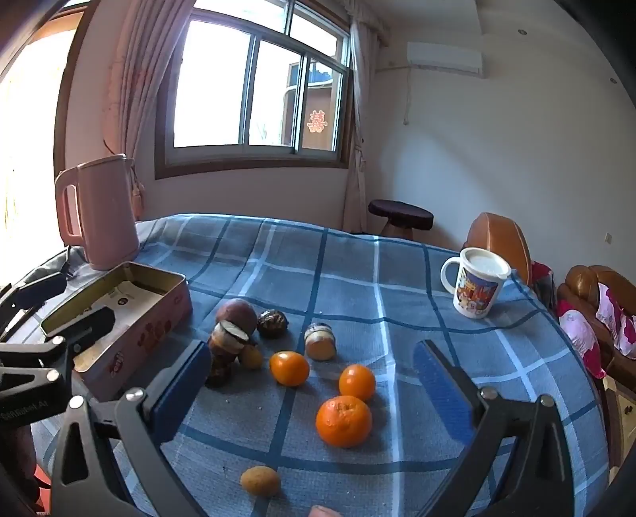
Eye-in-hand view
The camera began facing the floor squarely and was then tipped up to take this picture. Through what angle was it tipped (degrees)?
approx. 65°
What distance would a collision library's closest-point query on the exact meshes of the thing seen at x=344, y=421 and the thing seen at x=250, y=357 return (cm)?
approx. 8 cm
